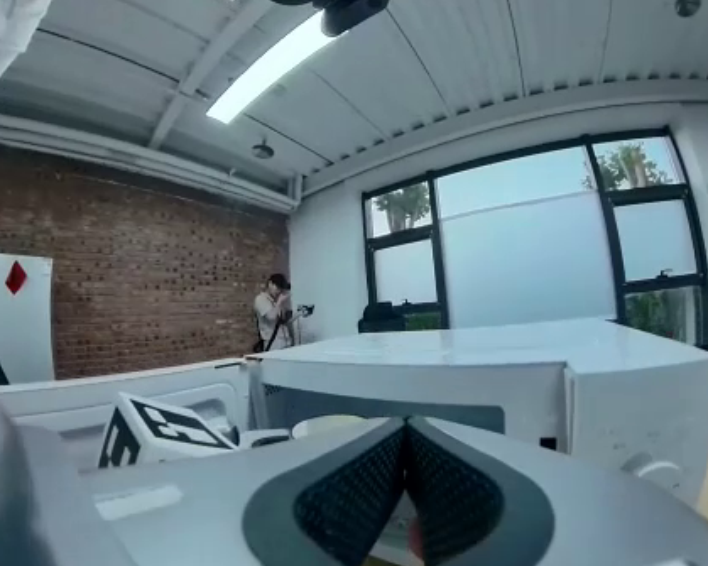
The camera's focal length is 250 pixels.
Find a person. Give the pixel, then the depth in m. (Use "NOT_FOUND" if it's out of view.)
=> (274, 315), 2.5 m
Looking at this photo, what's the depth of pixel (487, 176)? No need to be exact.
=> 2.2 m
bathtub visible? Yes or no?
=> no
